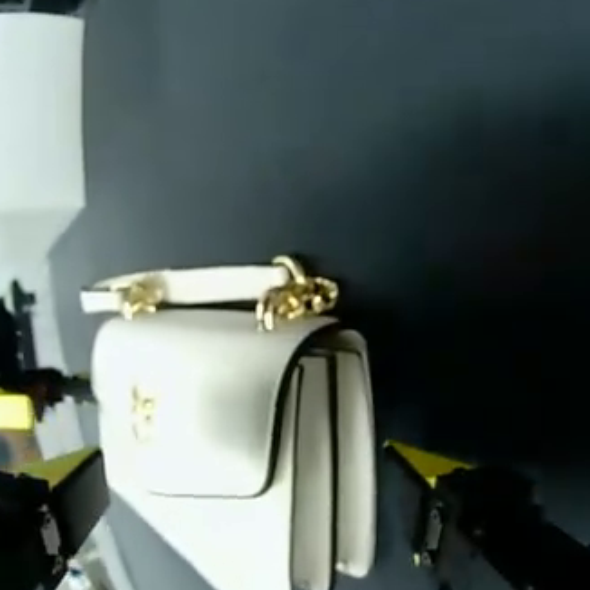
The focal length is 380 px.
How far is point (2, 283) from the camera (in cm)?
204.2
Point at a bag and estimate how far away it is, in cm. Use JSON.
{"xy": [236, 422], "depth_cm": 13.1}
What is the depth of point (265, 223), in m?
0.187
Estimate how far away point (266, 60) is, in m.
0.169
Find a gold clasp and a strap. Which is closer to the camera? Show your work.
Gold clasp: pixel (304, 295), depth ≈ 15.3 cm
Strap: pixel (241, 283), depth ≈ 19.8 cm
Compare the depths: 15.3 < 19.8
Answer: gold clasp
